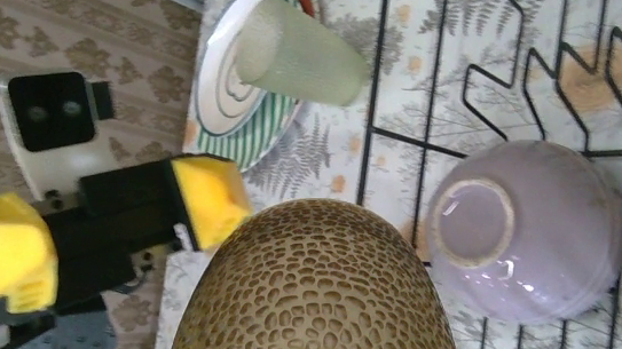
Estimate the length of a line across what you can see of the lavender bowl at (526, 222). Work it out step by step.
Physical size ≈ 10.3 cm
Edges: (526, 142), (526, 323)
Size in pixels = 323 - 142 = 181 px
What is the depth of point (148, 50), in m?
0.798
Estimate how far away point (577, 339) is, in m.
0.281
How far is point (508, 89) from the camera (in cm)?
33.6
